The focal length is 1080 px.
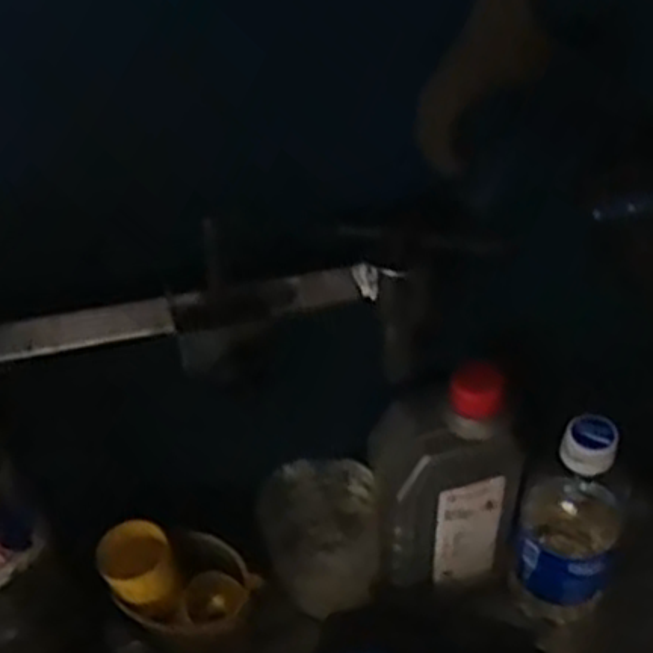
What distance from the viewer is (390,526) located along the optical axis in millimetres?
618

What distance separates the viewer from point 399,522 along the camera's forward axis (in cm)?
60.7

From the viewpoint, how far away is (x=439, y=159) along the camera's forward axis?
52.0cm

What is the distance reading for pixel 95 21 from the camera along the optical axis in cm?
46.4

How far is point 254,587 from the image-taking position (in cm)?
69.4

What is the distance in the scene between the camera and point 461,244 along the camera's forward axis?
21.29 inches

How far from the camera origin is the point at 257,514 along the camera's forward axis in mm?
636

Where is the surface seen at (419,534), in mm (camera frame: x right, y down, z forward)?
(54, 120, 613)

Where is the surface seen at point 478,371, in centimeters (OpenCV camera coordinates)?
(8.3, 2.5, 58.1)

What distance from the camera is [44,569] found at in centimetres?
55.0

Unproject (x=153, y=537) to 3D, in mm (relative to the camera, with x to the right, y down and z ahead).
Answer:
(-96, 118, 603)

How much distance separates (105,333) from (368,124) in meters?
0.155

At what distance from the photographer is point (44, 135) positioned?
0.485 m

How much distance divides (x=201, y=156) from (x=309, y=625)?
1.033 feet
